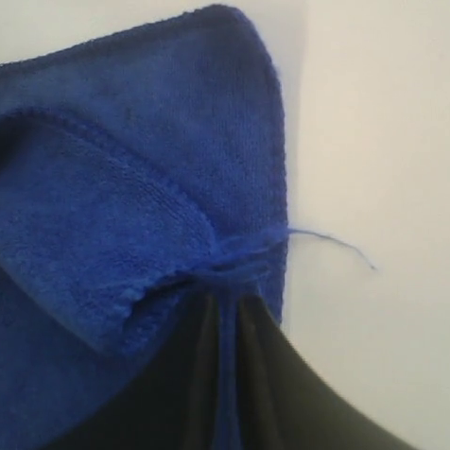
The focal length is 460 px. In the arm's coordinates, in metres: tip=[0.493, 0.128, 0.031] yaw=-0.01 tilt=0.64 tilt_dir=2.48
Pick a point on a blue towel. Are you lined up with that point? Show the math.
Blue towel: pixel (103, 172)
Going straight down, the gripper lands at: (254, 317)
Offset right in the picture ≈ -0.055 m
Offset up in the picture ≈ 0.043 m
Picture right, in the arm's axes = (cos(yaw), sin(yaw)) = (cos(-0.01), sin(-0.01)) = (1.000, -0.010)
Picture up, in the arm's axes = (-sin(yaw), cos(yaw)) = (0.010, 1.000)
Move = offset right × picture right + offset up × picture up = -0.055 × (1.000, -0.010) + 0.043 × (0.010, 1.000) = (-0.055, 0.044) m
Target = tip + move = (0.493, 0.128) + (-0.055, 0.044) = (0.438, 0.172) m
Distance to move = √((-0.055)² + 0.044²) = 0.070 m
Lined up (within 0.02 m)? 0.070 ≥ 0.02, so no
